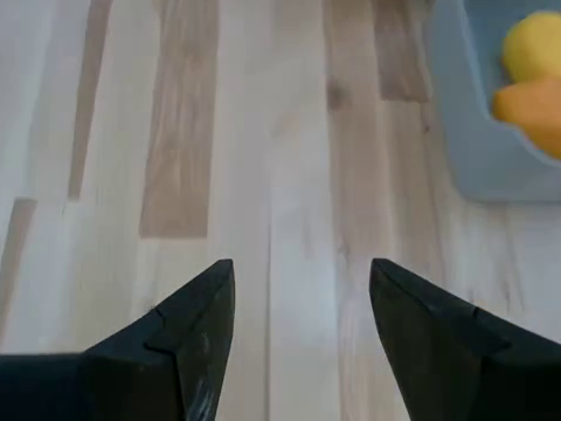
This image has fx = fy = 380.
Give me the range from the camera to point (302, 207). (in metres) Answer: I'd say 0.27 metres.
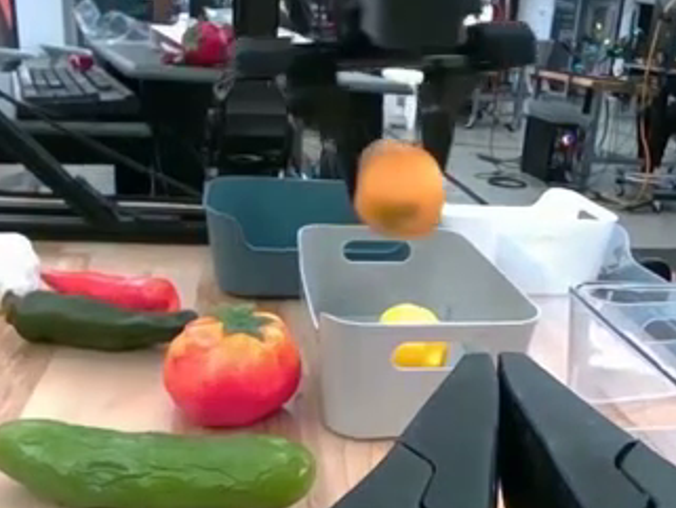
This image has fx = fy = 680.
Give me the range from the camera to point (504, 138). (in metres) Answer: I'd say 4.73 metres.
